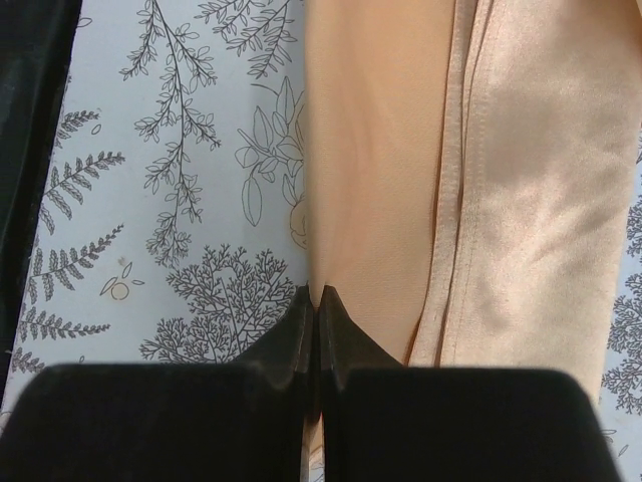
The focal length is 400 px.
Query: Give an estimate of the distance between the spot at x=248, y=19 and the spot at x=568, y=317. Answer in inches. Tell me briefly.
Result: The real-world distance between the spot at x=248, y=19 and the spot at x=568, y=317 is approximately 8 inches.
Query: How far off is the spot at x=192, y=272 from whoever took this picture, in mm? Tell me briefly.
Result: From where the picture was taken, the spot at x=192, y=272 is about 169 millimetres away.
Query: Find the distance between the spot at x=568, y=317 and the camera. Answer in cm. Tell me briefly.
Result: The spot at x=568, y=317 has a depth from the camera of 18 centimetres.
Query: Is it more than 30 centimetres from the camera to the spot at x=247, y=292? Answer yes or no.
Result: no
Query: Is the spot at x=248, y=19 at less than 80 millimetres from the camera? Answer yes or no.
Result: no
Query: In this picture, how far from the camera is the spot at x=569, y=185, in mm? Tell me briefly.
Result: Relative to the camera, the spot at x=569, y=185 sits at a depth of 172 millimetres.
